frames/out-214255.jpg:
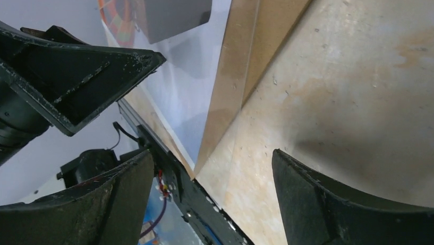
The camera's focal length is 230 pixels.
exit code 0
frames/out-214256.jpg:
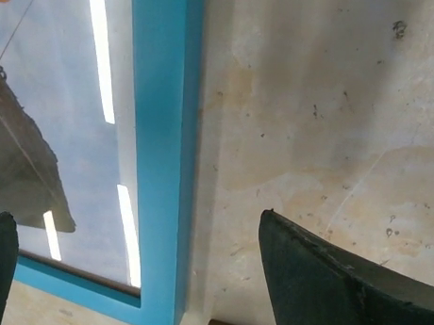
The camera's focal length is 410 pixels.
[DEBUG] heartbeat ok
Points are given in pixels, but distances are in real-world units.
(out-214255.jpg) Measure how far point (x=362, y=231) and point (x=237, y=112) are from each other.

134 millimeters.

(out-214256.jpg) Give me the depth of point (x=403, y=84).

148 millimeters.

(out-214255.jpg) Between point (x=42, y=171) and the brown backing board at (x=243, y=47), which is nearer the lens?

The brown backing board at (x=243, y=47).

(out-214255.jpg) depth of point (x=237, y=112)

185 millimeters.

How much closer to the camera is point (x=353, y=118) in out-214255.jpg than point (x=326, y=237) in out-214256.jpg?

83 millimeters.

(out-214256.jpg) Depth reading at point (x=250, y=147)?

177 millimeters.

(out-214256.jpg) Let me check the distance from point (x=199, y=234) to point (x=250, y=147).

60 millimeters.

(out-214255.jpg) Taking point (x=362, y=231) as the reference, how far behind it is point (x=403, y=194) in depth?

43 millimeters.

